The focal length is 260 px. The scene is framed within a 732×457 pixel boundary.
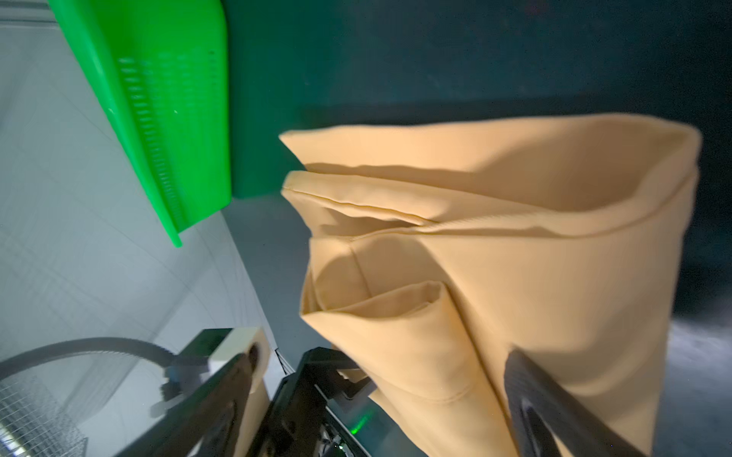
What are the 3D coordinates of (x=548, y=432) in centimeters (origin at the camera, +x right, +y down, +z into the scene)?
(5.4, 6.1, 7.9)

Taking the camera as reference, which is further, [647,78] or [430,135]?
[430,135]

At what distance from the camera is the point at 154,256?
1.651ft

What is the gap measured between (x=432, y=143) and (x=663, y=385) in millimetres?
119

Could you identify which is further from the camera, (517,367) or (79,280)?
(79,280)

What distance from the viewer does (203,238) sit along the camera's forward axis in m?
0.552

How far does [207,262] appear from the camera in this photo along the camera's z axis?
0.562 m

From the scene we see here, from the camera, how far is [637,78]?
70 millimetres

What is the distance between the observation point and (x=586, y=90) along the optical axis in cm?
7.8

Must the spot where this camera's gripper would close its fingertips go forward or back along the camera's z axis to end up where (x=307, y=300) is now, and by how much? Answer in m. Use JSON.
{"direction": "forward", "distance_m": 0.076}

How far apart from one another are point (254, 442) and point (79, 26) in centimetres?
26.4

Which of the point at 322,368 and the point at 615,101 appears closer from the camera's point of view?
the point at 615,101

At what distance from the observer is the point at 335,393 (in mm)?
237

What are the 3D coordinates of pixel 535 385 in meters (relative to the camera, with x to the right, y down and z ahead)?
(0.048, 0.046, 0.077)

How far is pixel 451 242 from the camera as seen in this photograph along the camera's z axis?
98 millimetres

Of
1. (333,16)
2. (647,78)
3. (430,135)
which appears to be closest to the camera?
(647,78)

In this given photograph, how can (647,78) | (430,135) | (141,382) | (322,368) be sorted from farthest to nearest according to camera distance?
(141,382), (322,368), (430,135), (647,78)

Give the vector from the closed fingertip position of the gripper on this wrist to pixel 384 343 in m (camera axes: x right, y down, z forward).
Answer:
(0.005, 0.001, 0.021)

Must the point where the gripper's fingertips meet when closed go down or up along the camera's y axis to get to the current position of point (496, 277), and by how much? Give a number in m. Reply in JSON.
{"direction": "up", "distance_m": 0.032}

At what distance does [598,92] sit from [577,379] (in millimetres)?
84

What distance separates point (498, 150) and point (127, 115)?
10.16 inches

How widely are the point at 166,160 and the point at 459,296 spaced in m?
0.294

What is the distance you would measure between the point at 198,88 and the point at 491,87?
0.251 meters

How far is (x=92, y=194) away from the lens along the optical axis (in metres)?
0.443

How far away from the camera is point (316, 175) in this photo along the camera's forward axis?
168 millimetres

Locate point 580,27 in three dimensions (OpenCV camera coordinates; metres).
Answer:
(0.060, -0.053, 0.074)

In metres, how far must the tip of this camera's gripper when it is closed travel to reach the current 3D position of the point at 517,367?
0.050
